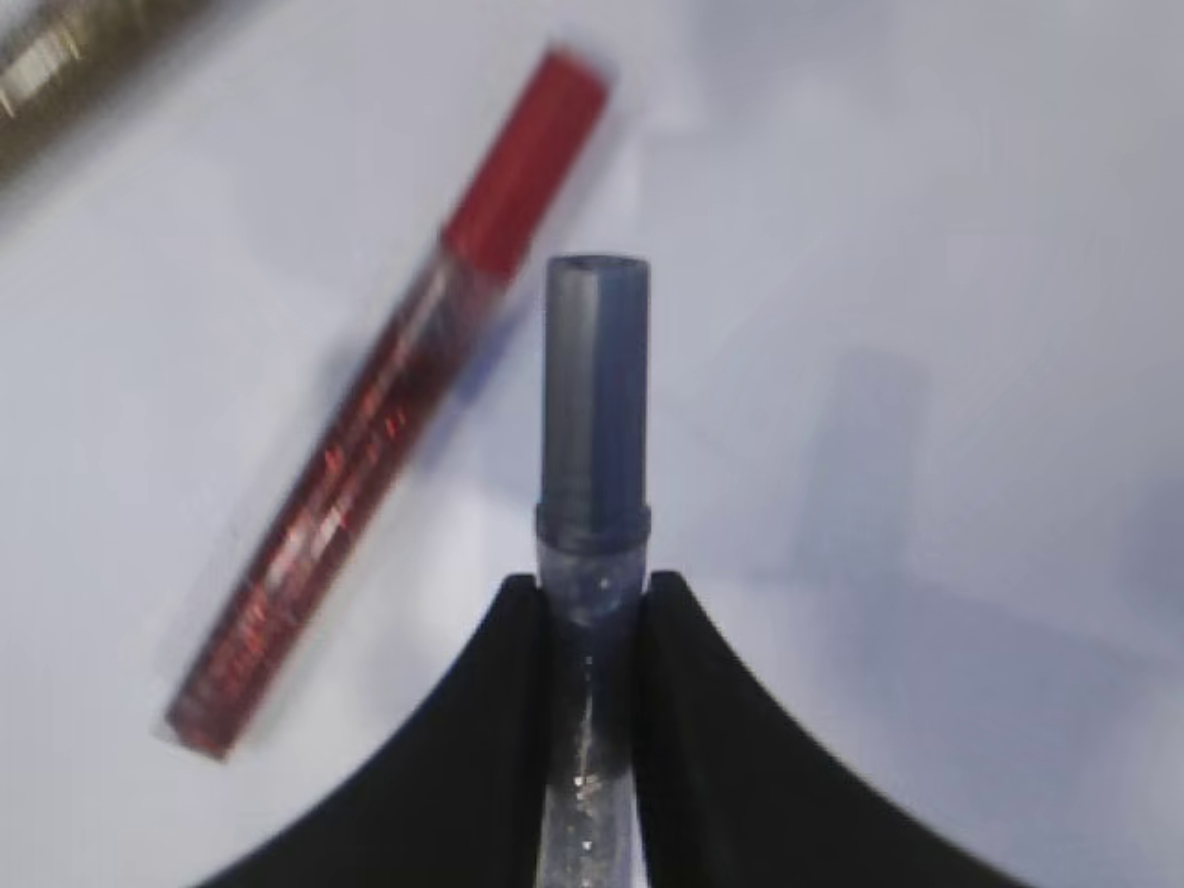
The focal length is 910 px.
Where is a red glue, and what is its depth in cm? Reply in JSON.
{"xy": [370, 493], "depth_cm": 16.5}
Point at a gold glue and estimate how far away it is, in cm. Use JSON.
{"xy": [65, 52], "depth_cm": 16.0}
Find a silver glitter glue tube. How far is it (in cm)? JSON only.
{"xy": [596, 398], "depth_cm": 9.7}
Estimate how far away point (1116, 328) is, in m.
0.16
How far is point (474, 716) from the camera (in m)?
0.08
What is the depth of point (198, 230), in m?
0.17
